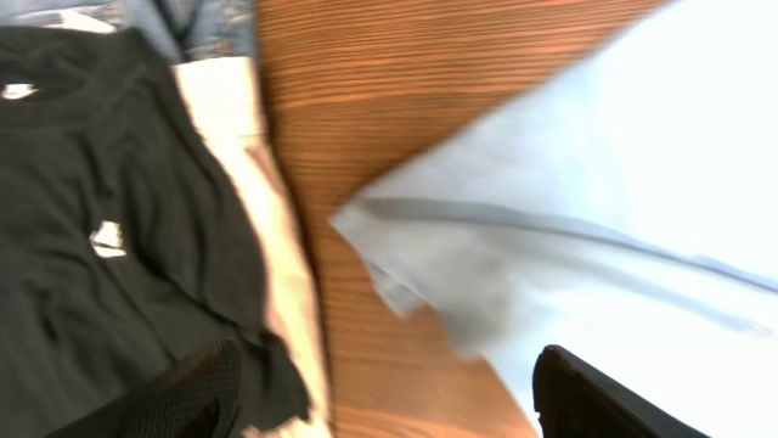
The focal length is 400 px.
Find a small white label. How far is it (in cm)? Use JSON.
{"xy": [20, 90], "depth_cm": 24.0}
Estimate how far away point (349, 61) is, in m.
0.237
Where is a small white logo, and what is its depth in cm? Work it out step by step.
Pixel: (106, 241)
Endpoints: (102, 222), (110, 257)
Span in the image = sqrt((110 - 102)^2 + (257 - 222)^2) = 36 px
Actual span: about 2.2 cm
Distance from the camera = focal length * actual span / span in the image = 400 * 2.2 / 36 = 24.4 cm
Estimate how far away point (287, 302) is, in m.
0.253
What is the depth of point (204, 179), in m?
0.227
